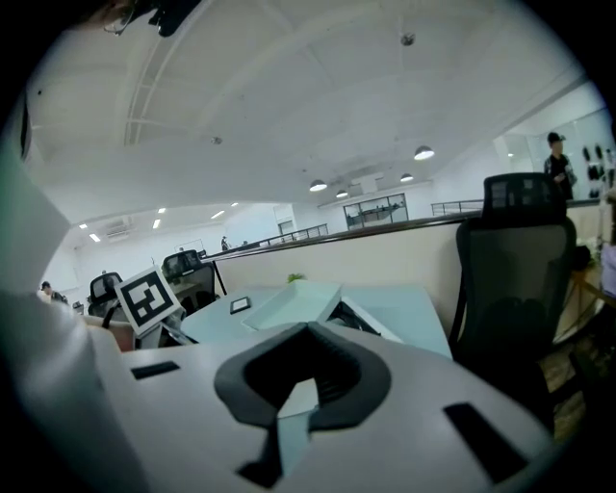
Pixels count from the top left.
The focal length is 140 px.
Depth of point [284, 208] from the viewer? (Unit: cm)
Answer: ~618 centimetres
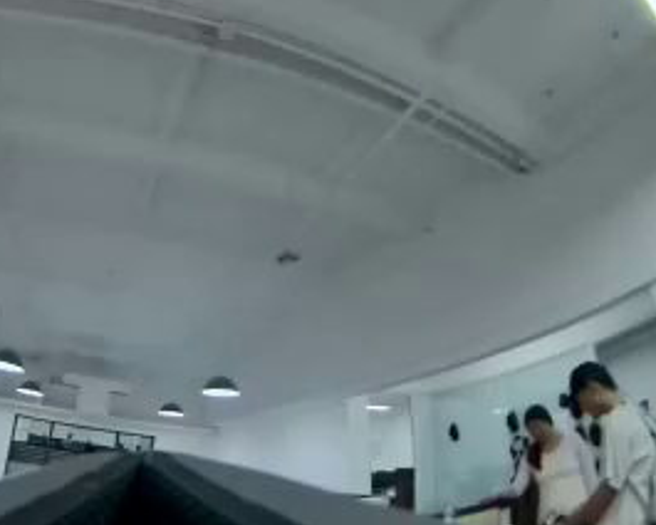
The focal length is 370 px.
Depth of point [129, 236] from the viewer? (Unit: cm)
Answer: ~358 centimetres
